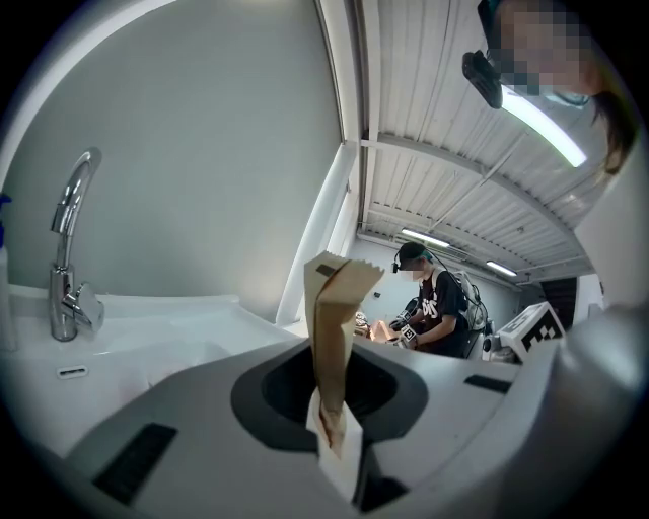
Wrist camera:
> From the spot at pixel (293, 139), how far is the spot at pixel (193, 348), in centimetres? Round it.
102 cm
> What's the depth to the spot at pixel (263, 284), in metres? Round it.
0.94 m
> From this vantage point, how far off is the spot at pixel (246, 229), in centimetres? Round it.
67 cm
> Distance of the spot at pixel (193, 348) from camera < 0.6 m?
Yes
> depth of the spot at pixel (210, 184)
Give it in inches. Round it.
16 in
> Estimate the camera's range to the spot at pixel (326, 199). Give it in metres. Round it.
1.39 m
